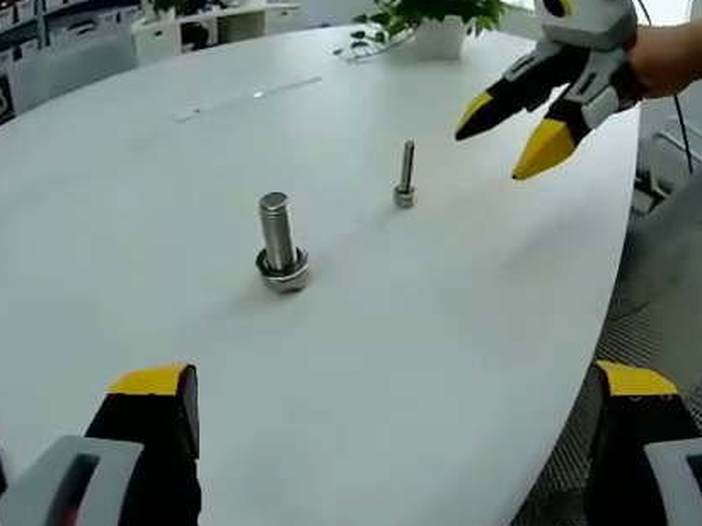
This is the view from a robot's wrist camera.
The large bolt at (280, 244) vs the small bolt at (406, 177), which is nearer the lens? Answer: It's the large bolt.
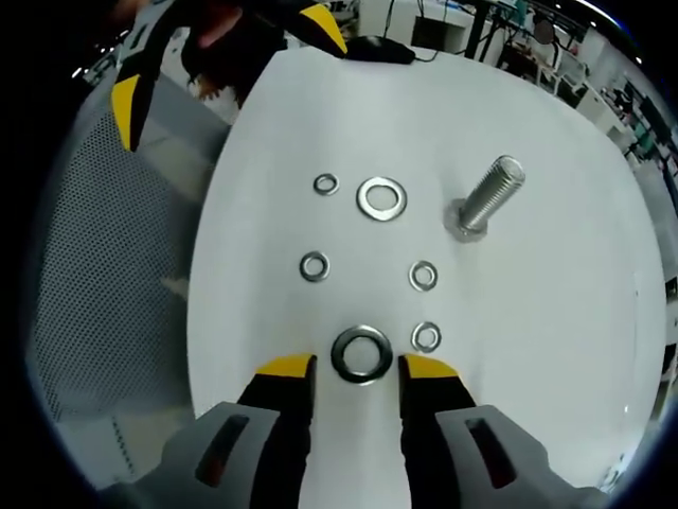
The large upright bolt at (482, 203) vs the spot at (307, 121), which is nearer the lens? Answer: It's the large upright bolt at (482, 203).
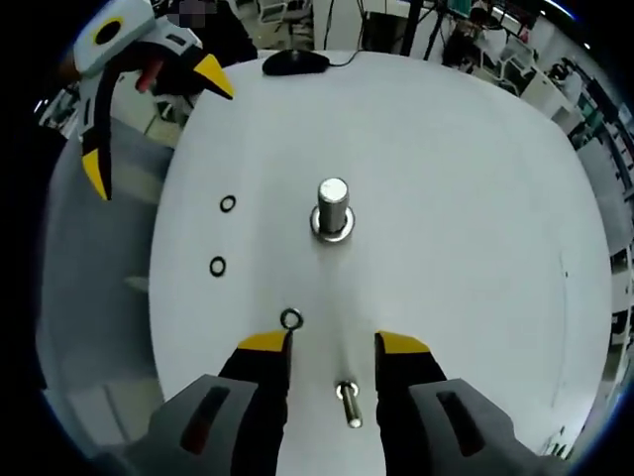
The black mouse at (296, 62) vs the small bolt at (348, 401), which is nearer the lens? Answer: It's the small bolt.
